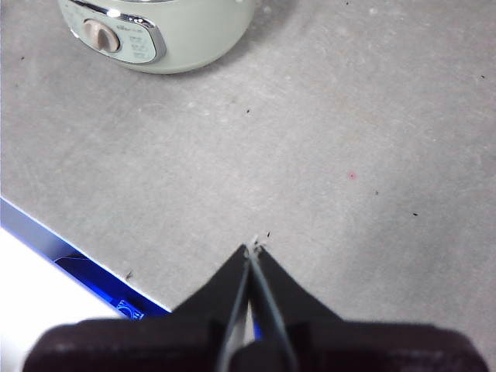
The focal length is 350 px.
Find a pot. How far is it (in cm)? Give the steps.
Location: (202, 32)
Opposite edges: (76, 37), (241, 37)
Span in the image = 241 - 76 = 165 px
Physical span ~ 19.5 cm
Distance = focal length * physical span / span in the image = 350 * 19.5 / 165 = 41.4 cm
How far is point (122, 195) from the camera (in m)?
0.411
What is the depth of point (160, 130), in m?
0.441
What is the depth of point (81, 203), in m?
0.404
